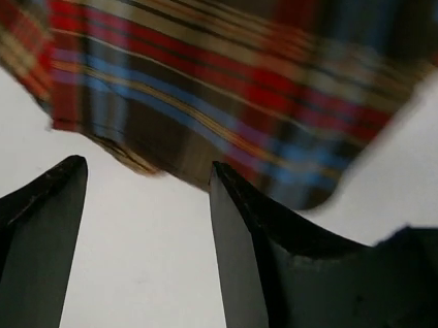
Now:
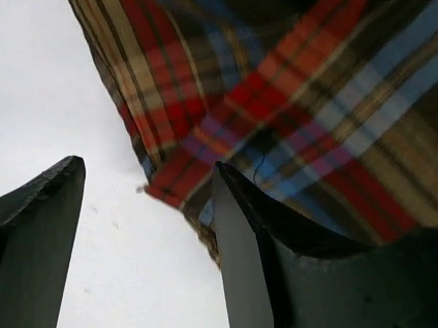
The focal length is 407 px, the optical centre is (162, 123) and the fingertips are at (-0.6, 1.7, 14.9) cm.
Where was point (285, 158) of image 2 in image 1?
[103, 48]
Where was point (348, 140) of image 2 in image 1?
[119, 11]
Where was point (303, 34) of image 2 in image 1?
out of view
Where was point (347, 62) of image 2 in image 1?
out of view
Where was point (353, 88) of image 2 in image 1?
out of view
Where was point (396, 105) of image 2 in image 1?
out of view
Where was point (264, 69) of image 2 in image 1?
out of view
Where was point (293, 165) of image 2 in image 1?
[109, 50]
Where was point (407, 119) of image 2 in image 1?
out of view
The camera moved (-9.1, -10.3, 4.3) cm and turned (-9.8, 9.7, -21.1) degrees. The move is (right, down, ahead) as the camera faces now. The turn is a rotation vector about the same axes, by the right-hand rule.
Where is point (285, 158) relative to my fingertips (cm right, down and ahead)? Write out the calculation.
In image 1: (103, 48)
Lens distortion: small
Corrected for the turn = (103, 48) rotated by (9.8, -9.7, 21.1) degrees = (74, -61)
Shift in y = -61 - 158 = -219 px
Pixels from centre = -61 - 123 = -184 px
Depth = (focal length · move down - pixels from centre · move ahead) / shift = (407 · (-10.3) - (-184) · 4.3) / (-219) = (-4192.1 - (-791.2)) / (-219) = -3400.9 / (-219) = 15.5 cm
Right of the camera = (x - centre x) · depth / focal length = (285 - 162) · 15.5 / 407 = 4.7 cm
Down from the camera = (y - centre y) · depth / focal length = (158 - 123) · 15.5 / 407 = 1.3 cm
From the fingertips = (right, down, depth) - fingertips = (4.7, 1.3, 15.5) - (-0.6, 1.7, 14.9) = (5.3, -0.4, 0.6) cm
Between the fingers? no
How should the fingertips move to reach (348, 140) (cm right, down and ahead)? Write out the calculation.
In image 1: (119, 11)
Lens distortion: small
Corrected for the turn = (119, 11) rotated by (9.8, -9.7, 21.1) degrees = (105, -93)
Shift in x = 105 - 348 = -243 px
Pixels from centre = 105 - 162 = -57 px
Depth = (focal length · move right - pixels from centre · move ahead) / shift = (407 · (-9.1) - (-57) · 4.3) / (-243) = (-3703.7 - (-245.1)) / (-243) = -3458.6 / (-243) = 14.2 cm
Right of the camera = (x - centre x) · depth / focal length = (348 - 162) · 14.2 / 407 = 6.5 cm
Down from the camera = (y - centre y) · depth / focal length = (140 - 123) · 14.2 / 407 = 0.6 cm
From the fingertips = (right, down, depth) - fingertips = (6.5, 0.6, 14.2) - (-0.6, 1.7, 14.9) = (7.1, -1.1, -0.7) cm
Between the fingers? no
